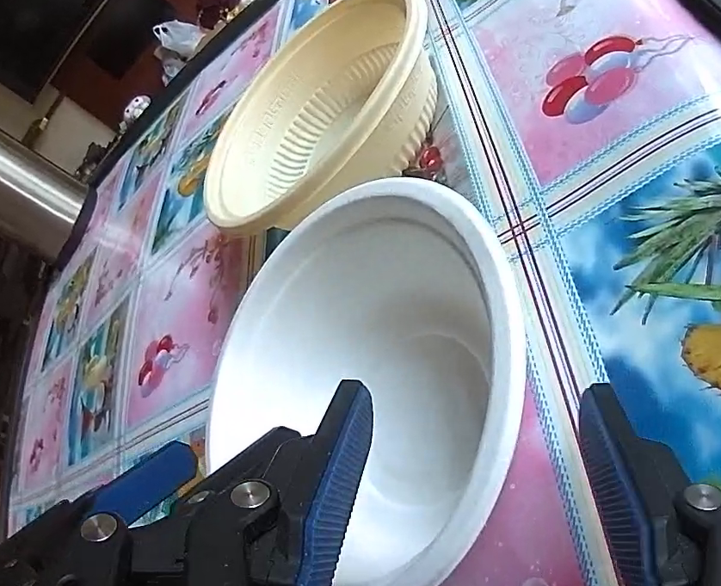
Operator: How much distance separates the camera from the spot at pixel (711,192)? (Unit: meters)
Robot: 0.128 m
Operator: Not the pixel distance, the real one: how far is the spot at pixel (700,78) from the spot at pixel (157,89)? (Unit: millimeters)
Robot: 2785 mm
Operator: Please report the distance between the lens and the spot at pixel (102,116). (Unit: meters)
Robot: 2.570 m
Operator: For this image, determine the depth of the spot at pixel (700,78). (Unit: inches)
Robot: 5.7 in
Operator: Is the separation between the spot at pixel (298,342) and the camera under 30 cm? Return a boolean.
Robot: True
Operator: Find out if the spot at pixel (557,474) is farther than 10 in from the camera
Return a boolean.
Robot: False
